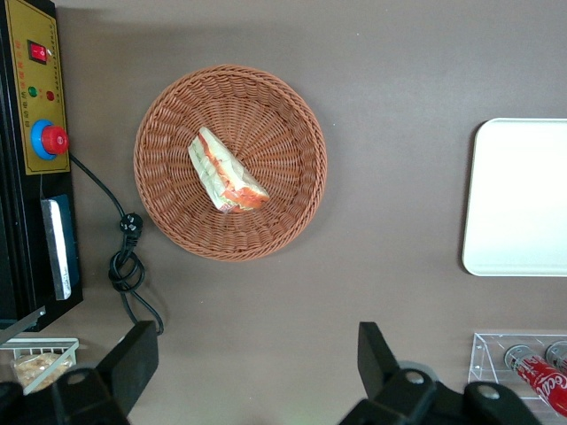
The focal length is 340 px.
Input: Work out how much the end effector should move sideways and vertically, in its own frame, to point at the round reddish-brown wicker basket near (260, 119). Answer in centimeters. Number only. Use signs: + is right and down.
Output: -2.5, -14.2
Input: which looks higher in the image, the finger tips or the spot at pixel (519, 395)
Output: the finger tips
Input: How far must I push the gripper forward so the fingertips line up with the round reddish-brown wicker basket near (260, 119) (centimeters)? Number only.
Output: 41.3
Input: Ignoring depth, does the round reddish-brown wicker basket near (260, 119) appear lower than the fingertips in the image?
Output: no
